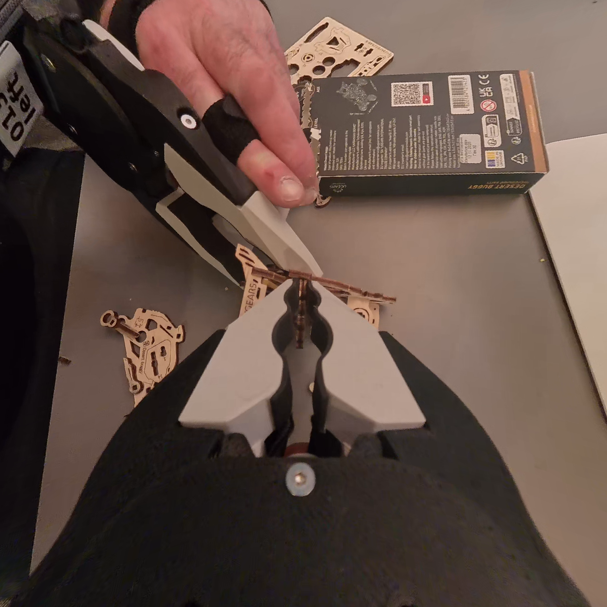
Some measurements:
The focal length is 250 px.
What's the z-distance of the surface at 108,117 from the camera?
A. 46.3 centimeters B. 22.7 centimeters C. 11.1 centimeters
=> C.
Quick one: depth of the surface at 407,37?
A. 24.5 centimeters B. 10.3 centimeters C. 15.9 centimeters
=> A.
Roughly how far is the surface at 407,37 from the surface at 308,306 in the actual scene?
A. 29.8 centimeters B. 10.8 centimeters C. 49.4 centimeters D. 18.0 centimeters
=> A.
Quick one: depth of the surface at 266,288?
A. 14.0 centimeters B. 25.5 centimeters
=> A.
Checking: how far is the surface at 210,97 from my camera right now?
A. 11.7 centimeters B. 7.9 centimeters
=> A.
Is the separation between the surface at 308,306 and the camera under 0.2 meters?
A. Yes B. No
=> A.
